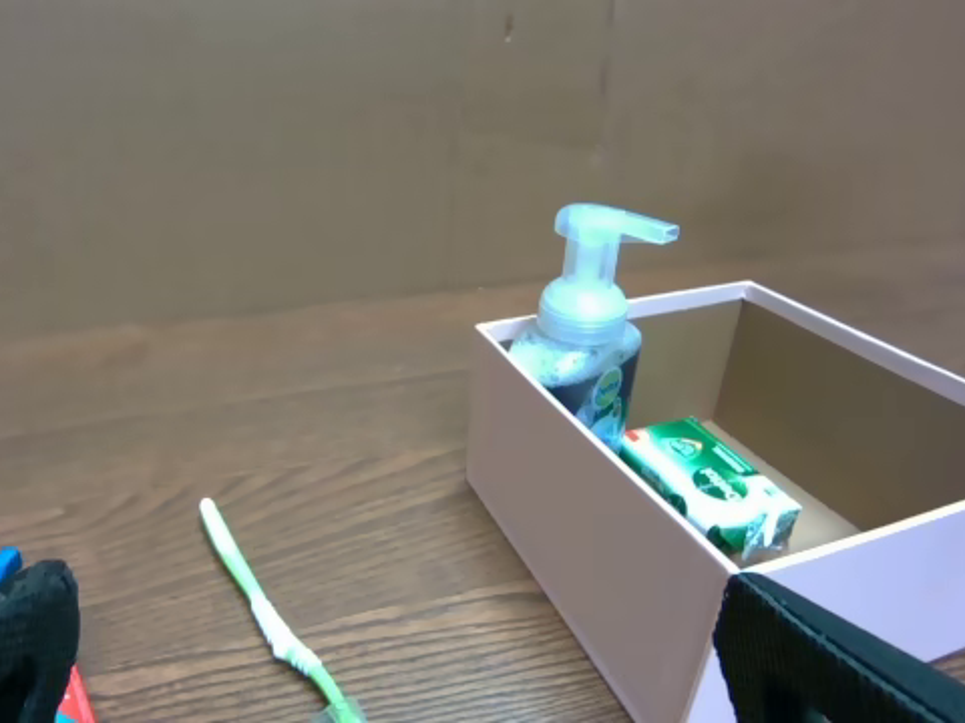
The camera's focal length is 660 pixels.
**Question:** Is the green toothbrush on the left or right of the gripper as seen in the photo?
**Answer:** left

**Question:** From the fingertips, how far forward (along the gripper axis) is the green toothbrush?
**Answer:** about 123 mm

**Question:** In the wrist cam view, is the green toothbrush up or down from where the gripper points, and by how much?
**Answer:** down by 159 mm

